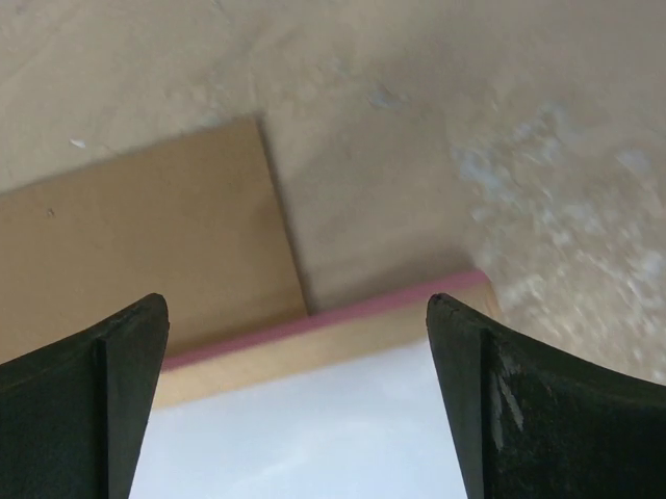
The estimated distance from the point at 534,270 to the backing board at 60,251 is 8.3 inches.
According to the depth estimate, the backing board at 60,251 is 8.1 inches from the camera.
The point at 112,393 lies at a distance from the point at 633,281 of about 7.2 inches.
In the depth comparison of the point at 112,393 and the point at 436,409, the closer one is the point at 112,393.
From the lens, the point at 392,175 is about 7.2 inches away.
